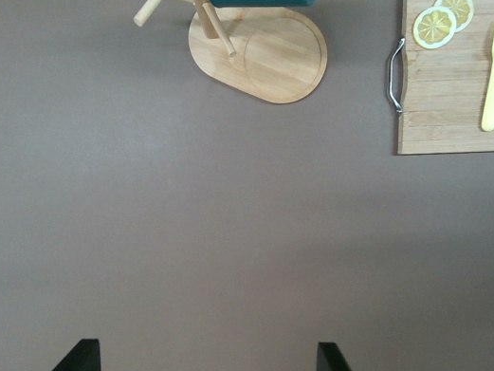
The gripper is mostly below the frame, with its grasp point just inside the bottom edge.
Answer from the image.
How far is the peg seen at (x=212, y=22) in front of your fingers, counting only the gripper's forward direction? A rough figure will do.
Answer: ~30 cm.
